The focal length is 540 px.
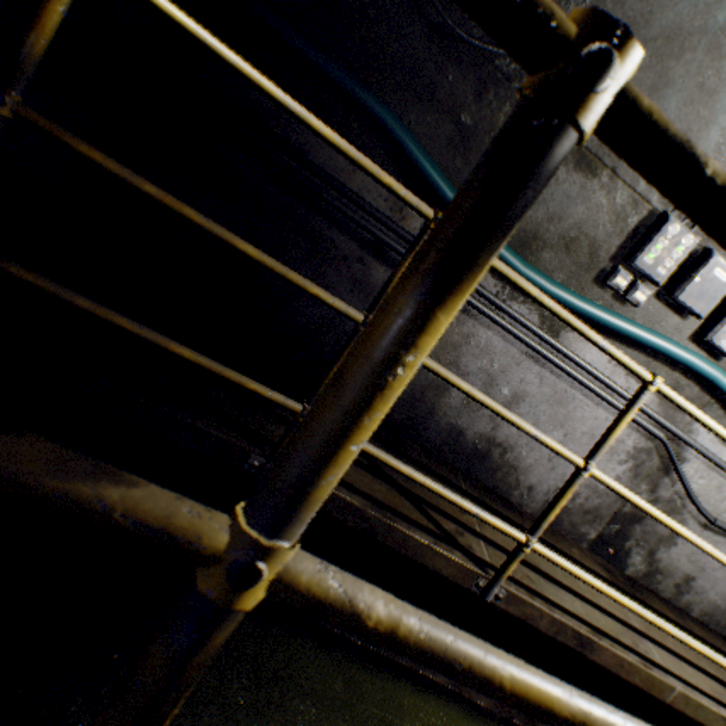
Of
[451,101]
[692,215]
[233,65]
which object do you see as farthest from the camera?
[451,101]

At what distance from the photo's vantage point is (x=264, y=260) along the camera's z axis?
2083mm

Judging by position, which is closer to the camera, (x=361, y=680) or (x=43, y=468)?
(x=43, y=468)

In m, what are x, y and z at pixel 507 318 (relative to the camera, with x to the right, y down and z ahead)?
(1.02, -0.31, 3.67)

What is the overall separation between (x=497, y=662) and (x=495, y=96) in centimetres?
338

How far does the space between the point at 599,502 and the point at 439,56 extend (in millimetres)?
3268

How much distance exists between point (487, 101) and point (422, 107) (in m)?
0.40

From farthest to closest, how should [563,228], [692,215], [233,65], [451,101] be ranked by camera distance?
1. [563,228]
2. [451,101]
3. [233,65]
4. [692,215]

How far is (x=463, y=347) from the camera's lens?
373cm

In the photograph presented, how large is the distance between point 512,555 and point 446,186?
2.15 metres

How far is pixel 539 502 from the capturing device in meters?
3.99

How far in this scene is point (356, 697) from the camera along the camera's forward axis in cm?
269

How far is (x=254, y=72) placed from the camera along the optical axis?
187cm

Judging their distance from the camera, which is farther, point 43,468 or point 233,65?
point 233,65

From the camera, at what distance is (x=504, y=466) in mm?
3942

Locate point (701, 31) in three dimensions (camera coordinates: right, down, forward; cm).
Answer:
(188, -184, 281)

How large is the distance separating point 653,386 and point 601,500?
197 centimetres

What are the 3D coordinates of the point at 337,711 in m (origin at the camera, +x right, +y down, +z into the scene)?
(-0.11, 1.70, 2.67)

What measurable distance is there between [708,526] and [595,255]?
2.38m

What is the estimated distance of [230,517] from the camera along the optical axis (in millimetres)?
510

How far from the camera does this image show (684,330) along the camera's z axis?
143 inches

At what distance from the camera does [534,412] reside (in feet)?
12.6

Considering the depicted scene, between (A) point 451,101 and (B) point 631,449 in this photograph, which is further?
(B) point 631,449
